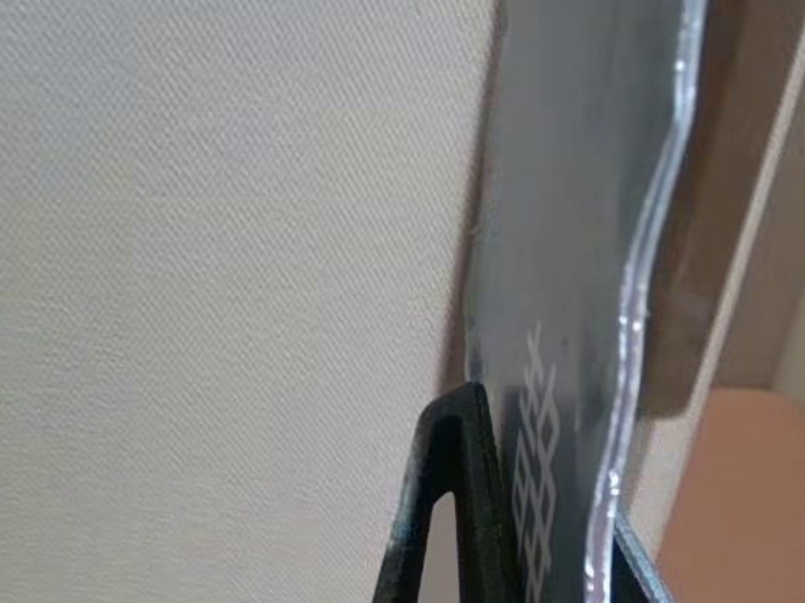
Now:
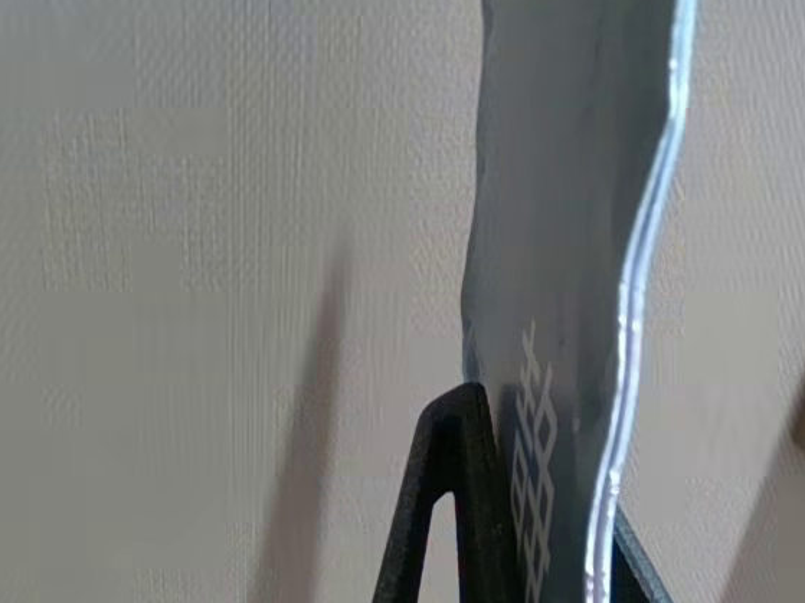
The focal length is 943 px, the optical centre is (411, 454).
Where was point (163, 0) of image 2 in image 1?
out of view
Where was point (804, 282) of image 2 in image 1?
[426, 269]
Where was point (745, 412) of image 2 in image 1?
[400, 379]
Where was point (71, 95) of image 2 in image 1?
out of view
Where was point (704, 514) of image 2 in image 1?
[384, 470]
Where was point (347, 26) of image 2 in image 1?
out of view
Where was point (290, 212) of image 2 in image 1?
out of view
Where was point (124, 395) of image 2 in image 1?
out of view
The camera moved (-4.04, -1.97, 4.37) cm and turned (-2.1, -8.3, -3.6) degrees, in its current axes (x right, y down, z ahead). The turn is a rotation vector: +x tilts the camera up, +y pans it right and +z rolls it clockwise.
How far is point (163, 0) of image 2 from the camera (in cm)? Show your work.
Same point in image 1: out of view, so can't triangulate
Estimated depth ≈ 14.6 cm
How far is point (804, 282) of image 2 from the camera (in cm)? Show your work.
Same point in image 1: (426, 269)
Lens distortion: small
Corrected for the turn = (426, 269) rotated by (2.1, 8.3, 3.6) degrees = (578, 236)
Shift in x = 578 - 804 = -226 px
Pixels from centre = 578 - 411 = 167 px
Depth = (focal length × move right - pixels from centre × move ahead) / shift = (943 × (-4.04) - 167 × 4.37) / (-226) = (-3809.72 - 729.79) / (-226) = -4539.51 / (-226) = 20.1 cm
